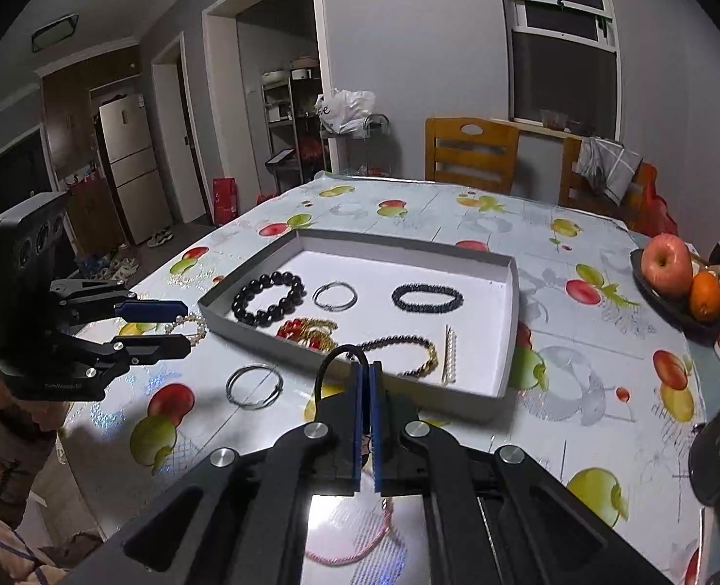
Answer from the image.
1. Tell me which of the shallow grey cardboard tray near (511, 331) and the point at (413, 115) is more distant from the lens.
the point at (413, 115)
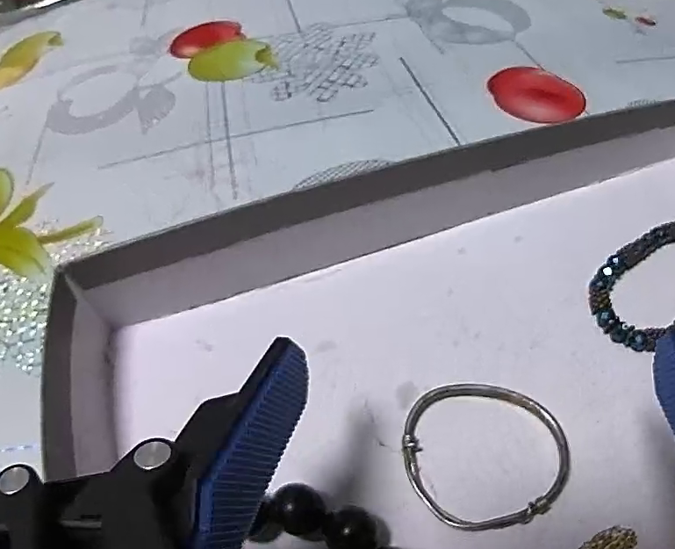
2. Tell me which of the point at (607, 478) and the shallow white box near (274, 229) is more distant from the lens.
the shallow white box near (274, 229)
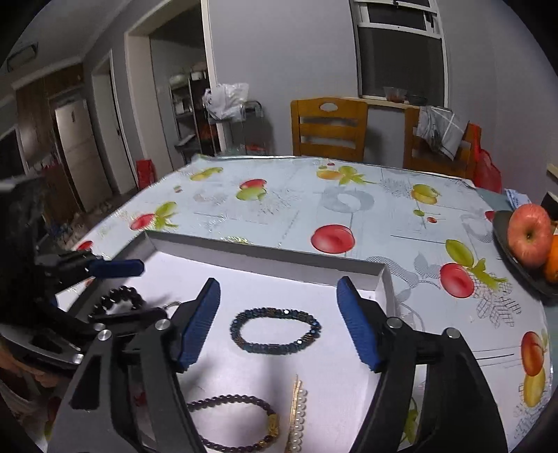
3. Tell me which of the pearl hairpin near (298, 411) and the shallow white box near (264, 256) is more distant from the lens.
the shallow white box
